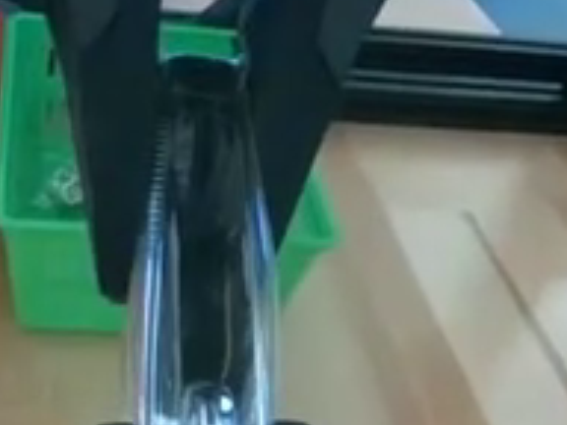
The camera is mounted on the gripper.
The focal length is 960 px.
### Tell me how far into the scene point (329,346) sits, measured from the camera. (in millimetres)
362 mm

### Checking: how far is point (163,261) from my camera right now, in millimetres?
112 mm

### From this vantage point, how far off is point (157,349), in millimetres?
104 mm

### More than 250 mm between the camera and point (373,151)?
Yes

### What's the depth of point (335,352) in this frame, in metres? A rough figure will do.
0.36 m

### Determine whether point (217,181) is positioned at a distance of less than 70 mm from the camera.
No

